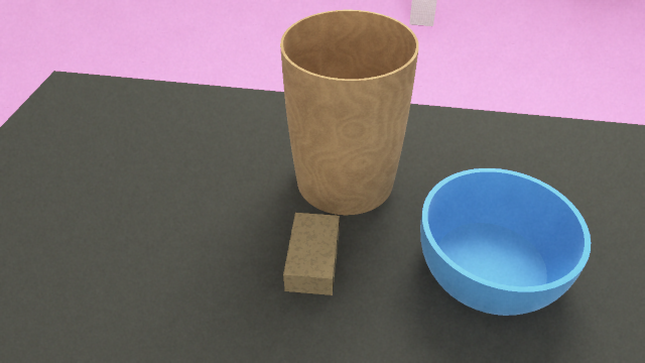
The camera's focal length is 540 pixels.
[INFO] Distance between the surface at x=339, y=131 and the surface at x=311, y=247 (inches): 3.0
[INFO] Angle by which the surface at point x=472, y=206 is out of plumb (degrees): 22
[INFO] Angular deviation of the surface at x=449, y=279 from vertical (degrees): 6
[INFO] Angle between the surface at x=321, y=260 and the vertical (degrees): 90
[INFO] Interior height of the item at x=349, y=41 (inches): 4.5
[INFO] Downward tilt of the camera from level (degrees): 44
